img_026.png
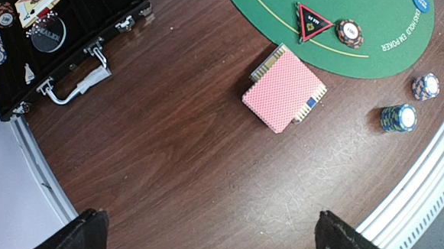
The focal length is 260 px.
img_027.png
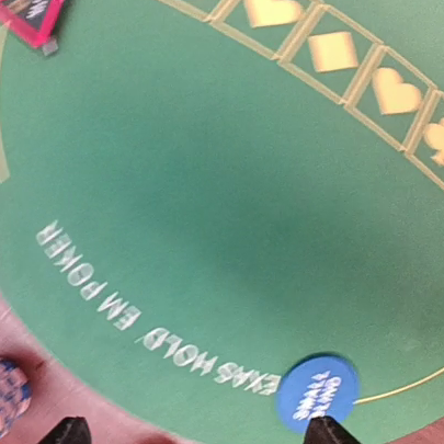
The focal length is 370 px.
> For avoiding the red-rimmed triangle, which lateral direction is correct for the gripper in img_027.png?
right
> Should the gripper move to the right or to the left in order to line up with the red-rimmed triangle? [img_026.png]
right
